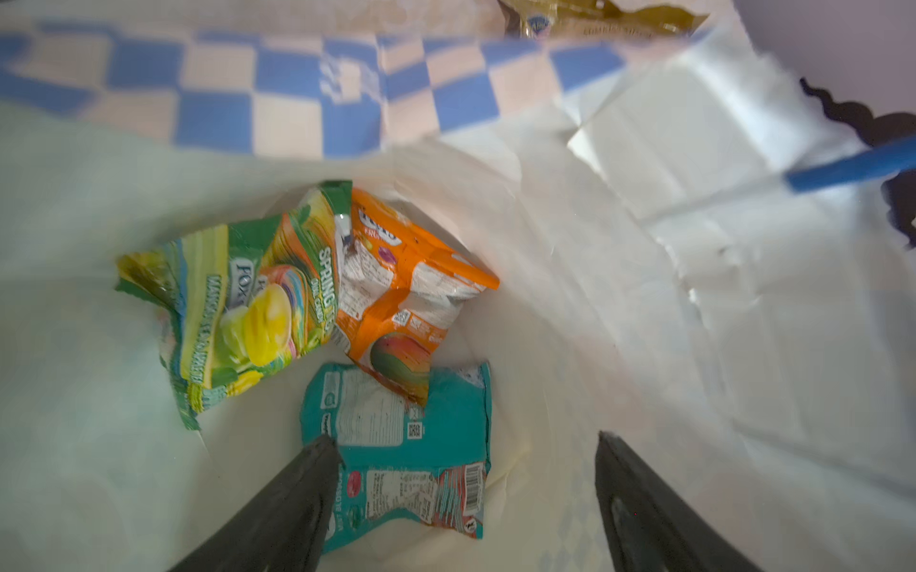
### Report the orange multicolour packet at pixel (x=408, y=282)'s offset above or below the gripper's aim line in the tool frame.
The up/down offset of the orange multicolour packet at pixel (x=408, y=282) from the tool axis, in the gripper's own frame, is 3.3 cm down.

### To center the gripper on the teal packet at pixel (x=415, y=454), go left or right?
Left, judging by the image.

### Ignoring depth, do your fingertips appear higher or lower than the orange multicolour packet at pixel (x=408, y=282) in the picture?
In the picture, the fingertips appear lower than the orange multicolour packet at pixel (x=408, y=282).

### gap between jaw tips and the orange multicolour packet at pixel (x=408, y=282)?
Looks like 17.2 cm.

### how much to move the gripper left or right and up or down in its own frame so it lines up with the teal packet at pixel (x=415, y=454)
To center the teal packet at pixel (x=415, y=454) on the tool axis, the gripper moves 3.8 cm left and 15.4 cm down.

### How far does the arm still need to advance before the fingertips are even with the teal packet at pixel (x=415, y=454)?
The teal packet at pixel (x=415, y=454) is 10.9 cm ahead.

